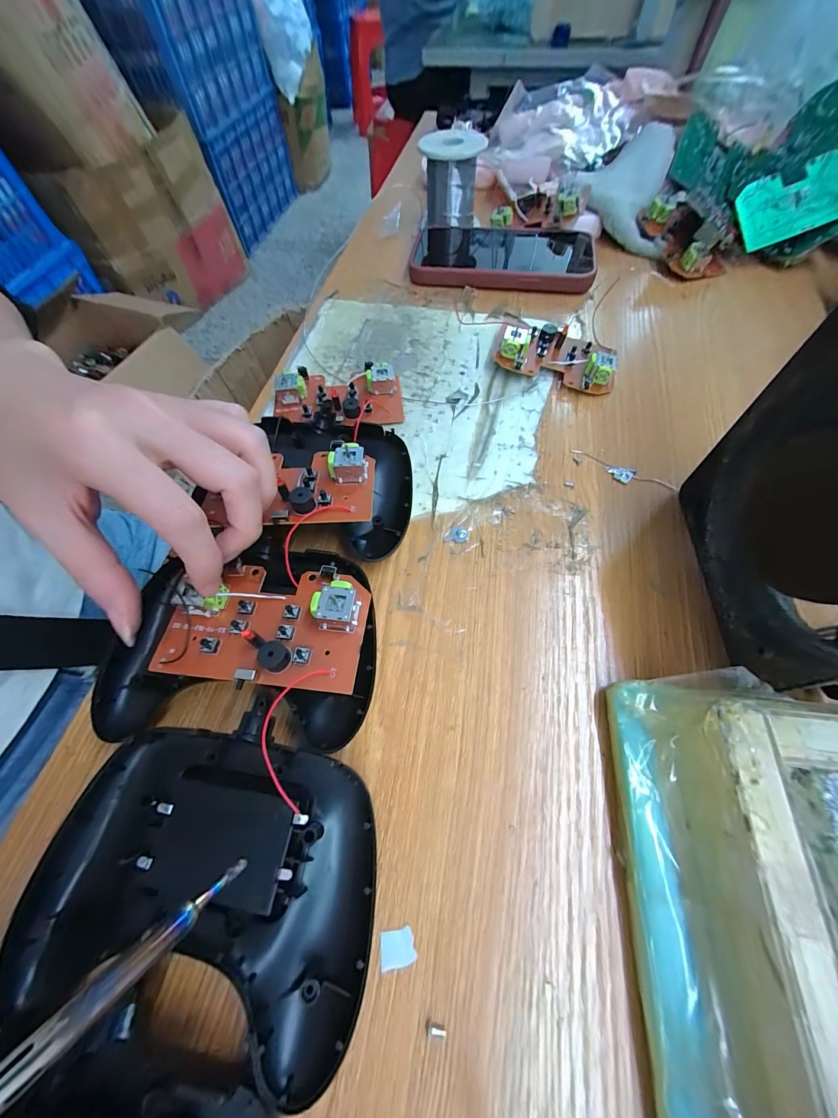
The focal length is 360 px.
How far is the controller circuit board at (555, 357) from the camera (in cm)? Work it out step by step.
Edge pixels: (496, 336), (616, 371)
Real size ≈ 9.2 cm
Apparent size = √((616 − 496)² + (371 − 336)²) = 125 px
Depth = focal length × real size / apparent size = 360 × 9.2 / 125 = 26.5 cm
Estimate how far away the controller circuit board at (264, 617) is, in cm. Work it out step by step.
Edge pixels: (172, 613), (365, 634)
Real size ≈ 8.9 cm
Apparent size = √((365 − 172)² + (634 − 613)²) = 194 px
Depth = focal length × real size / apparent size = 360 × 8.9 / 194 = 16.5 cm
